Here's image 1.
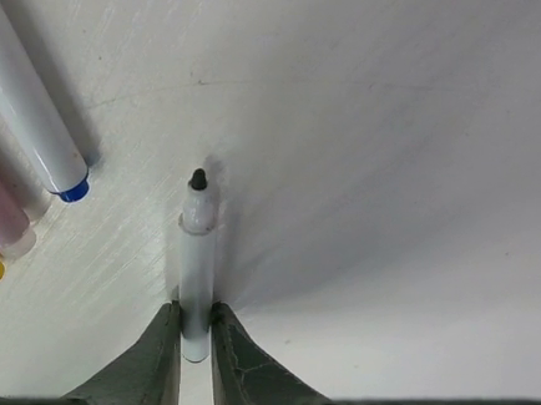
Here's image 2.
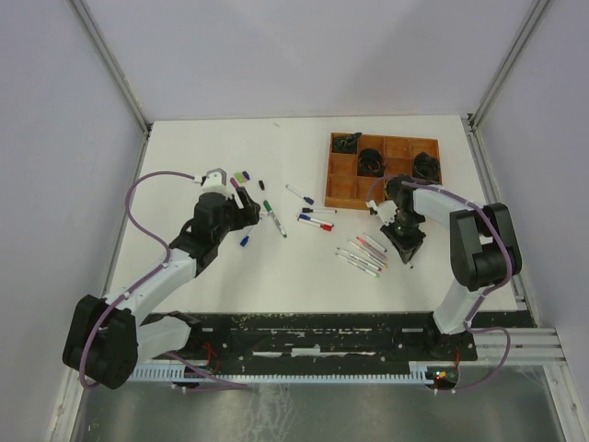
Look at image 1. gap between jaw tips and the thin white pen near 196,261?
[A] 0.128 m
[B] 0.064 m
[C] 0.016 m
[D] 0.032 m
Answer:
[D] 0.032 m
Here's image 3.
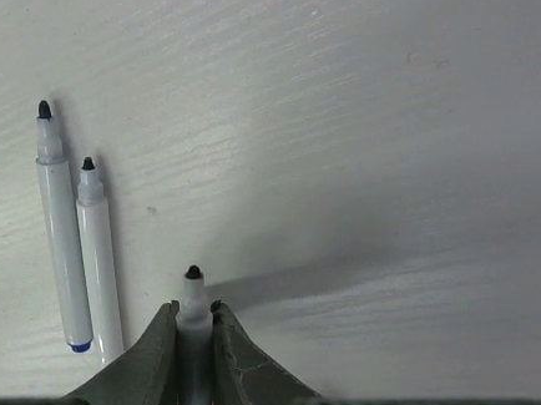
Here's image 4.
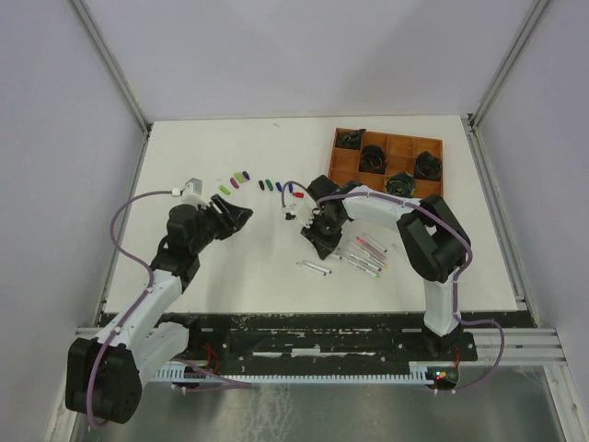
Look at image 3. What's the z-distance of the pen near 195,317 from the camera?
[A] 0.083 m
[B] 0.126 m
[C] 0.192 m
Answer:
[B] 0.126 m
